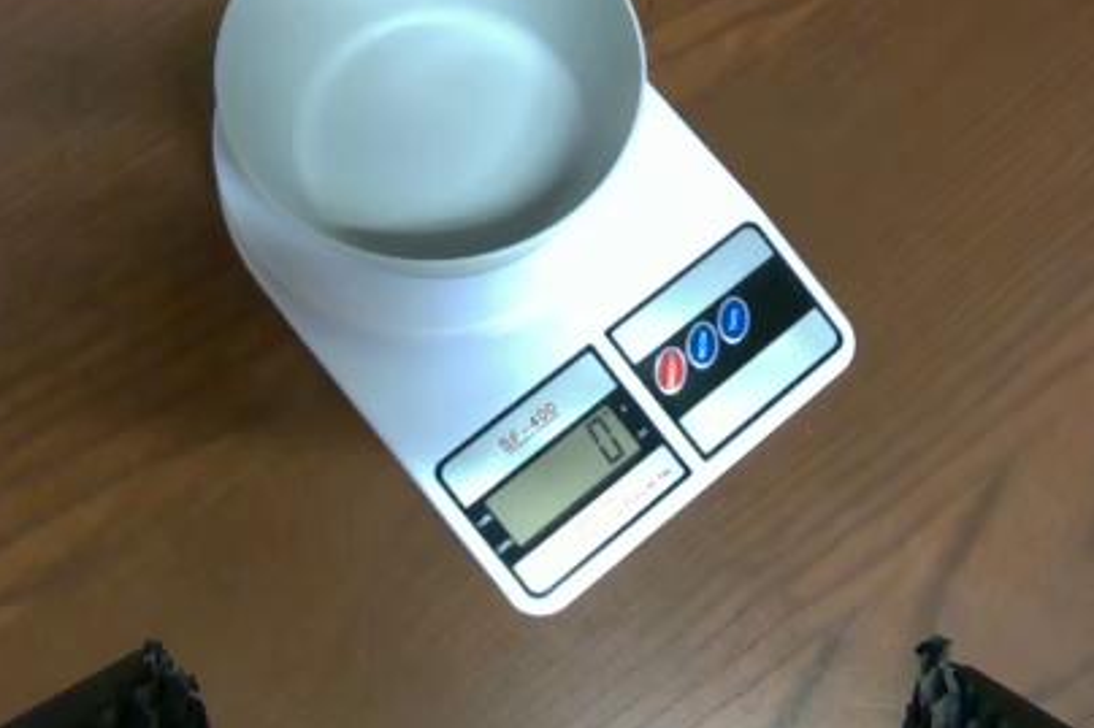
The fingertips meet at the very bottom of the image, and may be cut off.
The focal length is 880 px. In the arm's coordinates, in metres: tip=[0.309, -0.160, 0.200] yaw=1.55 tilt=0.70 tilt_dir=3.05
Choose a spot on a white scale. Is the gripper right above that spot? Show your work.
White scale: pixel (713, 225)
Going straight down, the gripper lands at: (517, 646)
Error right in the image ~ 0.064 m
Error up in the image ~ 0.143 m
Image right, in the arm's axes = (cos(yaw), sin(yaw)) = (cos(1.55), sin(1.55)) = (0.021, 1.000)
Image up, in the arm's axes = (-sin(yaw), cos(yaw)) = (-1.000, 0.021)
Move = error right * image right + error up * image up = 0.064 * (0.021, 1.000) + 0.143 * (-1.000, 0.021) = (-0.142, 0.067) m
Goal = tip + move = (0.309, -0.160) + (-0.142, 0.067) = (0.167, -0.093) m
Distance to move = sqrt((-0.142)**2 + 0.067**2) = 0.157 m
Lined up (within 0.02 m)? 0.157 >= 0.02, so no
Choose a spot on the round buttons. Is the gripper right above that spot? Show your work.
Round buttons: pixel (702, 342)
Going straight down, the gripper lands at: (517, 646)
Error right in the image ~ 0.061 m
Error up in the image ~ 0.102 m
Image right, in the arm's axes = (cos(yaw), sin(yaw)) = (cos(1.55), sin(1.55)) = (0.021, 1.000)
Image up, in the arm's axes = (-sin(yaw), cos(yaw)) = (-1.000, 0.021)
Move = error right * image right + error up * image up = 0.061 * (0.021, 1.000) + 0.102 * (-1.000, 0.021) = (-0.101, 0.063) m
Goal = tip + move = (0.309, -0.160) + (-0.101, 0.063) = (0.208, -0.097) m
Distance to move = sqrt((-0.101)**2 + 0.063**2) = 0.119 m
Lined up (within 0.02 m)? 0.119 >= 0.02, so no
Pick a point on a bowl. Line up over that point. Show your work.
Bowl: pixel (423, 115)
Going straight down, the gripper lands at: (517, 646)
Error right in the image ~ -0.036 m
Error up in the image ~ 0.168 m
Image right, in the arm's axes = (cos(yaw), sin(yaw)) = (cos(1.55), sin(1.55)) = (0.021, 1.000)
Image up, in the arm's axes = (-sin(yaw), cos(yaw)) = (-1.000, 0.021)
Move = error right * image right + error up * image up = -0.036 * (0.021, 1.000) + 0.168 * (-1.000, 0.021) = (-0.169, -0.032) m
Goal = tip + move = (0.309, -0.160) + (-0.169, -0.032) = (0.140, -0.192) m
Distance to move = sqrt((-0.169)**2 + (-0.032)**2) = 0.172 m
Lined up to begin with (within 0.02 m)? 0.172 >= 0.02, so no
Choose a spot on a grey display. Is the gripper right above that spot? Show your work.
Grey display: pixel (567, 480)
Going straight down, the gripper lands at: (517, 646)
Error right in the image ~ 0.015 m
Error up in the image ~ 0.053 m
Image right, in the arm's axes = (cos(yaw), sin(yaw)) = (cos(1.55), sin(1.55)) = (0.021, 1.000)
Image up, in the arm's axes = (-sin(yaw), cos(yaw)) = (-1.000, 0.021)
Move = error right * image right + error up * image up = 0.015 * (0.021, 1.000) + 0.053 * (-1.000, 0.021) = (-0.053, 0.016) m
Goal = tip + move = (0.309, -0.160) + (-0.053, 0.016) = (0.256, -0.144) m
Distance to move = sqrt((-0.053)**2 + 0.016**2) = 0.055 m
Lined up (within 0.02 m)? 0.055 >= 0.02, so no
